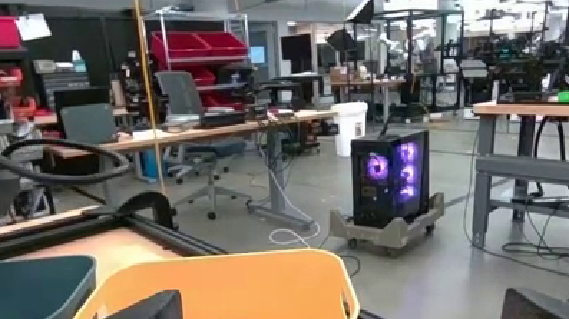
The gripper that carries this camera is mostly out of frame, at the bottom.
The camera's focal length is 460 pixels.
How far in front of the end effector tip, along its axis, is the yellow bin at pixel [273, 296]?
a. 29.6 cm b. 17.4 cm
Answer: a.
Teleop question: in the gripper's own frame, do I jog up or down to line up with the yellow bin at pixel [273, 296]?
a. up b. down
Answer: b.
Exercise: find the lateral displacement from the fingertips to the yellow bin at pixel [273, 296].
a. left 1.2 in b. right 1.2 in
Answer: a.
